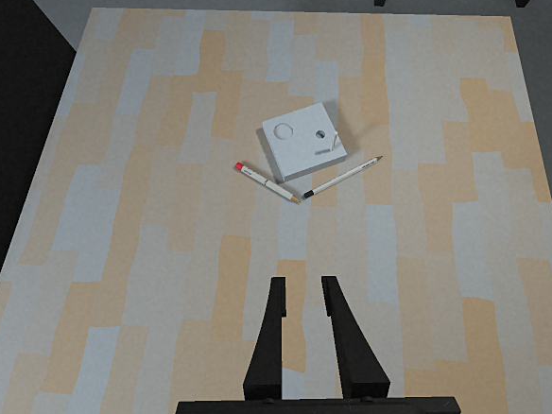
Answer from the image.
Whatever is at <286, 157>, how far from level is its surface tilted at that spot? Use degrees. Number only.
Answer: 0
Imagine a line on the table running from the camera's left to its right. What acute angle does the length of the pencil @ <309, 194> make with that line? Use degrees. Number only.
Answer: 28
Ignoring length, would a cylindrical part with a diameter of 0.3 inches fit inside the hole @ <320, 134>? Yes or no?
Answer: Yes.
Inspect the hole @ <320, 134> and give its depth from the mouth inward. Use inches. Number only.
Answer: 0.4
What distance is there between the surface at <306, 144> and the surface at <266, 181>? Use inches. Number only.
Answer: 3.1
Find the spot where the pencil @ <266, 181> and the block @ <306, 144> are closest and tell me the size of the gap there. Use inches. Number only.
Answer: 0.4
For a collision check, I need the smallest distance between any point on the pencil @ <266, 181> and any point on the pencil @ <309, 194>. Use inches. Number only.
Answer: 0.3
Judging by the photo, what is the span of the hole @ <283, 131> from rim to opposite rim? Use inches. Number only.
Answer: 1.1
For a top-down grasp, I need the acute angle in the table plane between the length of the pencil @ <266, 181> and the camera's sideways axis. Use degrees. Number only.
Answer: 33
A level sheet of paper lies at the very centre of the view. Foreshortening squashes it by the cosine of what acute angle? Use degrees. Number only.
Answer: 18
